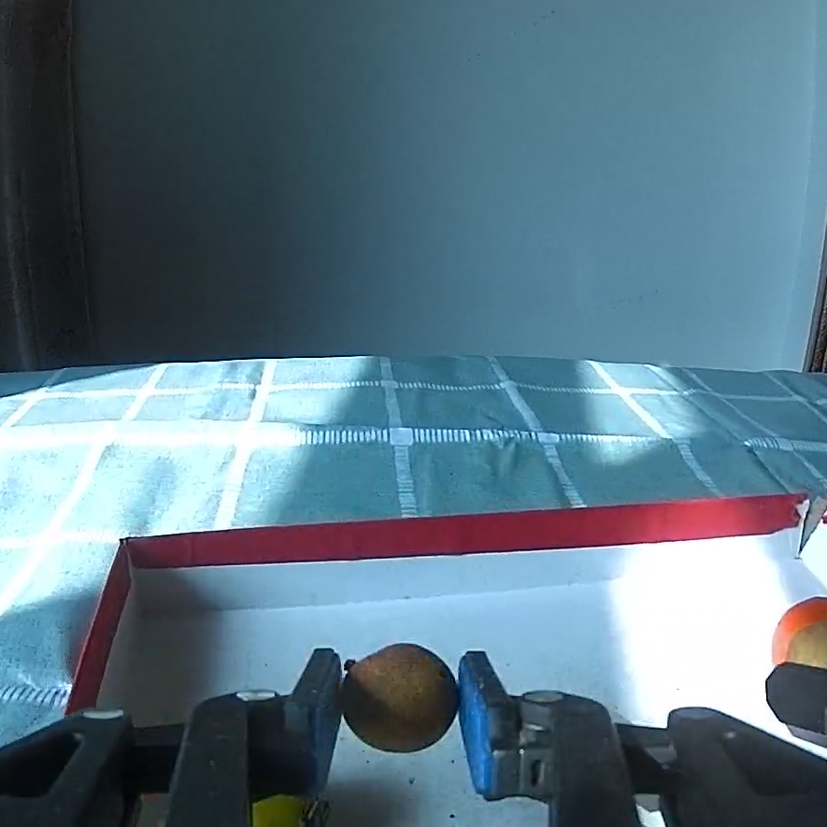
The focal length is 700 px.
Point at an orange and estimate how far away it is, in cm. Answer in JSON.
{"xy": [814, 610], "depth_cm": 22.6}
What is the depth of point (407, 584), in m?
0.276
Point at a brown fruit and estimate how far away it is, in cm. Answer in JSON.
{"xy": [399, 698], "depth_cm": 13.7}
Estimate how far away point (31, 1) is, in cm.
82.1
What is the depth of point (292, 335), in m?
1.123
